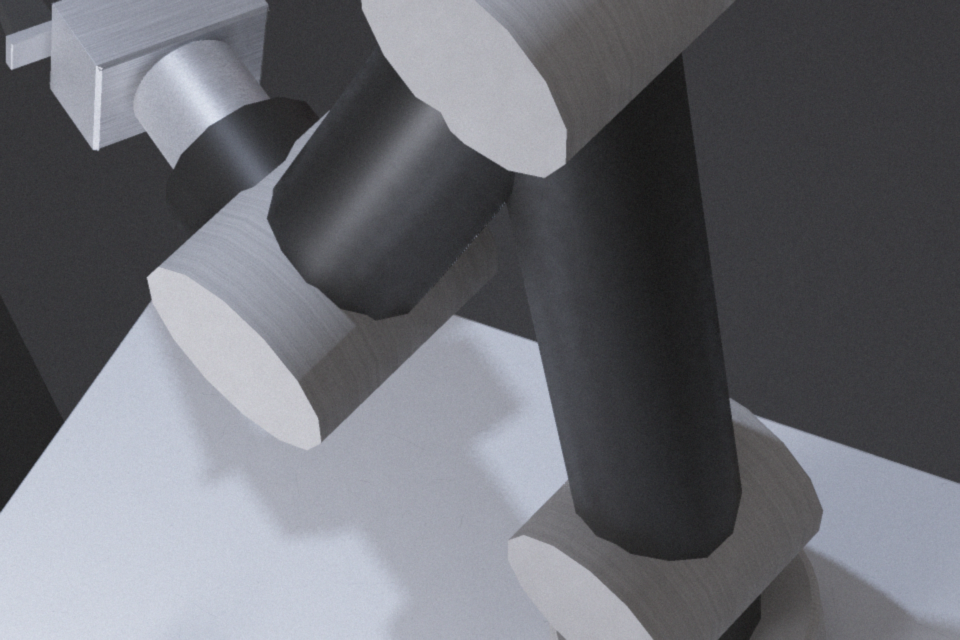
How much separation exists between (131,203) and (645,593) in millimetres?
1592

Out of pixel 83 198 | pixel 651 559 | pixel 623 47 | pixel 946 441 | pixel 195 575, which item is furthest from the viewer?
pixel 83 198

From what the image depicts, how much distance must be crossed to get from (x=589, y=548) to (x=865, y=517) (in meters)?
0.216

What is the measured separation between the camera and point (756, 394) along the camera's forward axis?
2.623 meters

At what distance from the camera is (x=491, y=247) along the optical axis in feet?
4.226

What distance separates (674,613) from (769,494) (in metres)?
0.074

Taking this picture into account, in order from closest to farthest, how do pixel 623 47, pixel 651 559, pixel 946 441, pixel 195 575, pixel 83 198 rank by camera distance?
pixel 623 47
pixel 651 559
pixel 195 575
pixel 946 441
pixel 83 198

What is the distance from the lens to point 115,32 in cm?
133.2

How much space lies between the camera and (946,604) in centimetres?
149.8

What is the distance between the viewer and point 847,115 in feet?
9.169

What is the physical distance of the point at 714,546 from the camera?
138.6 cm

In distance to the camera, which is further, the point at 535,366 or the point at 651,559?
the point at 535,366

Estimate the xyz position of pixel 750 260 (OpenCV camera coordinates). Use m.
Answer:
(0.242, -0.053, 2.713)

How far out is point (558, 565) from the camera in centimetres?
139.5

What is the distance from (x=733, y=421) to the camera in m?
1.406

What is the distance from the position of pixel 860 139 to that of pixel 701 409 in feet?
4.954

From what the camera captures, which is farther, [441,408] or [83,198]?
[83,198]

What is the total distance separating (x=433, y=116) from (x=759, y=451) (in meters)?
0.332

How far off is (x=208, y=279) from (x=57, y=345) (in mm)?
1586

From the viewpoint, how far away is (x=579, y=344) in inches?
49.02

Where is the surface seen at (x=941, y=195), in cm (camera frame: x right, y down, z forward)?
(41.4, -11.2, 271.8)

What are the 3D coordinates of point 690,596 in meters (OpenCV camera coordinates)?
(0.096, 0.126, 1.382)

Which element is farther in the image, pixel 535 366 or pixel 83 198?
pixel 83 198
